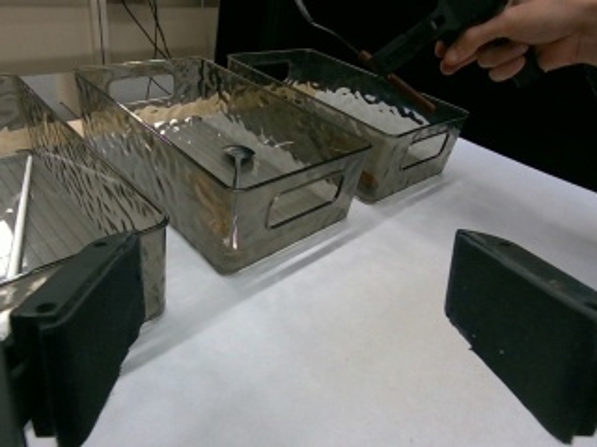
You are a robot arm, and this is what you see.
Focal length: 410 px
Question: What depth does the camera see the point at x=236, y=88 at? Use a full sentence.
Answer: The camera sees the point at x=236, y=88 at a depth of 45.4 cm.

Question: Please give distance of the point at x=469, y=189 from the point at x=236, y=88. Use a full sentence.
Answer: A straight line from the point at x=469, y=189 to the point at x=236, y=88 would be 29.2 cm long.

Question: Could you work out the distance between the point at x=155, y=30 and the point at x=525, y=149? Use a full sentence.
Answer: Measured in 3D, the distance from the point at x=155, y=30 to the point at x=525, y=149 is 113.9 cm.

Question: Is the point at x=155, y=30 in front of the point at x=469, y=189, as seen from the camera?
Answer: No.

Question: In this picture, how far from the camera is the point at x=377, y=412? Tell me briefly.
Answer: The depth at the point at x=377, y=412 is 23.4 cm.

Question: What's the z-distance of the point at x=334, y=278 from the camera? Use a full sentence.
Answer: The photo places the point at x=334, y=278 at a depth of 31.9 cm.

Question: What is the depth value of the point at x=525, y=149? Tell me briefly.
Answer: The depth of the point at x=525, y=149 is 81.3 cm.

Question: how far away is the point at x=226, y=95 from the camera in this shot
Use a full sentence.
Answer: The point at x=226, y=95 appears at a camera distance of 46.9 cm.

